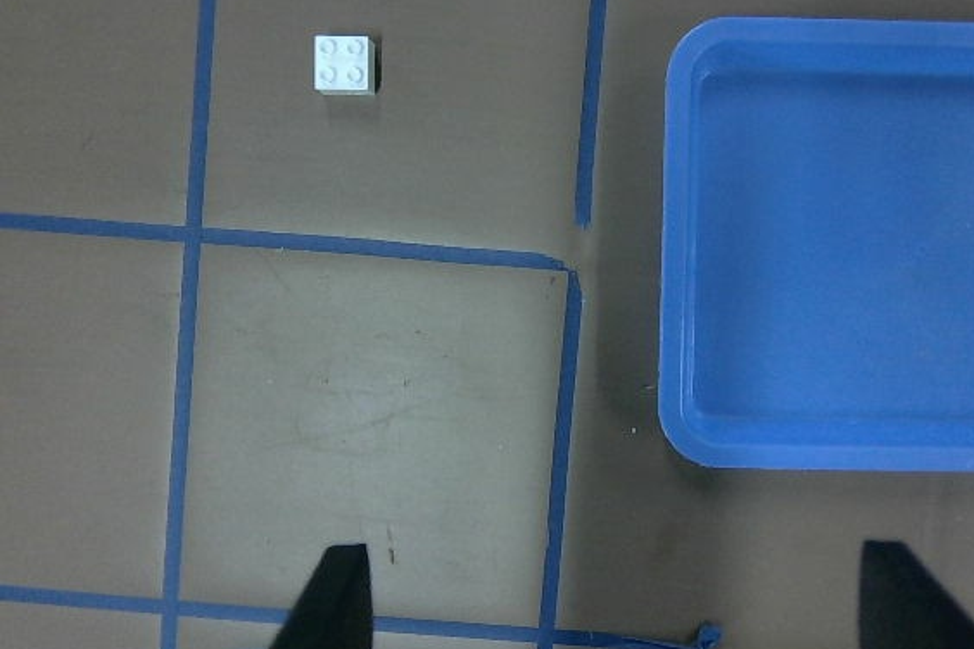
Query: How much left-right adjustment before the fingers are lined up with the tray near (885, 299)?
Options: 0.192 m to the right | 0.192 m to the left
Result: 0.192 m to the right
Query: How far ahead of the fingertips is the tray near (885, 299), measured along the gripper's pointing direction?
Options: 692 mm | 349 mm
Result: 349 mm
